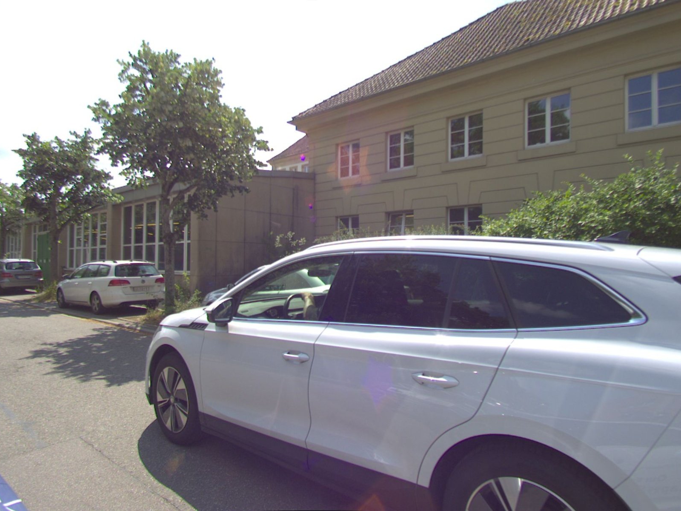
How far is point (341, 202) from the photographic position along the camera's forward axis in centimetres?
1835

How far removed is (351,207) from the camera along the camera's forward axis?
18011 mm

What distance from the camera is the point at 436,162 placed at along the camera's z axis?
15.6m

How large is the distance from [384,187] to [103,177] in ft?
35.8

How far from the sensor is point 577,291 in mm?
1726

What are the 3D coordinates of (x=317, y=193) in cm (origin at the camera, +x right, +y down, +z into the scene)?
(-106, -273, 1929)

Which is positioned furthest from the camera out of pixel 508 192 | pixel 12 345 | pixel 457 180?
pixel 457 180

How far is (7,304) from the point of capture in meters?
15.3

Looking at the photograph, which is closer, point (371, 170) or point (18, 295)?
point (371, 170)

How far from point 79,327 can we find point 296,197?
10.7 meters

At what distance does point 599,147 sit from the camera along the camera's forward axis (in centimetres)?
1250

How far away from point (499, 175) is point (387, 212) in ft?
14.6

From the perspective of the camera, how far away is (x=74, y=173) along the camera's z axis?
15.3 metres

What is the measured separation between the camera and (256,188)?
16803 mm

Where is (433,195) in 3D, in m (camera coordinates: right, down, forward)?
(3.37, -2.11, 15.66)

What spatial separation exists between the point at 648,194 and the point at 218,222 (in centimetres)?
1253

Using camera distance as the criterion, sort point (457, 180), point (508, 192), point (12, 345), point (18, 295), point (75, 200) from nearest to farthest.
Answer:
point (12, 345), point (508, 192), point (457, 180), point (75, 200), point (18, 295)

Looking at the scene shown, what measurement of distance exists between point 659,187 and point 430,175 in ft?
29.4

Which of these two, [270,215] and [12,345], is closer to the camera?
[12,345]

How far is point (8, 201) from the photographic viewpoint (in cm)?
2154

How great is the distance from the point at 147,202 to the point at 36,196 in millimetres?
4396

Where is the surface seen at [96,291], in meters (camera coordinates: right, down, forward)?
(-6.65, 0.97, 11.20)

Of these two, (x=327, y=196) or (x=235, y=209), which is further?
(x=327, y=196)
